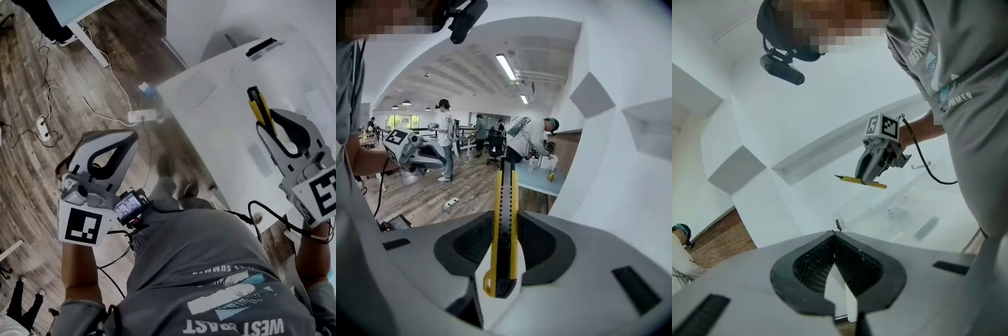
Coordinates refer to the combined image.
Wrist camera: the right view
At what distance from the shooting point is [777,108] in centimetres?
58.2

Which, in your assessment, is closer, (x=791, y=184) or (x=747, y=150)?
(x=747, y=150)

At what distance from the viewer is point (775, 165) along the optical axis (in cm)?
59.2

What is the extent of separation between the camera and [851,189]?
0.697 m

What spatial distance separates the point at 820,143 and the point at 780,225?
55.5cm

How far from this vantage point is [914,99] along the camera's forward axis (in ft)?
2.353

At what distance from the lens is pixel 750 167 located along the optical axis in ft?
1.757

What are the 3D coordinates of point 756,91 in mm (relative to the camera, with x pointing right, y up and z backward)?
(-566, 545, -577)

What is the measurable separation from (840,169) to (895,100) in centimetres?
58.4

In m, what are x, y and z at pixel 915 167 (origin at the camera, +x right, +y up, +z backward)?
(0.518, 0.011, -0.692)

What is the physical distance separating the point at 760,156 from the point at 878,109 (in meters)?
0.767

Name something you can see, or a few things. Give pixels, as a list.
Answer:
- clear box [878, 207]

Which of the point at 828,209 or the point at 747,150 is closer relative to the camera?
the point at 747,150

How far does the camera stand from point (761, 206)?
56.9cm

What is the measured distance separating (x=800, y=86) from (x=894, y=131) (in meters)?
0.652

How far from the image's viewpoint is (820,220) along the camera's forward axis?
0.671 meters

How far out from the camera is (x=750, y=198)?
22.26 inches
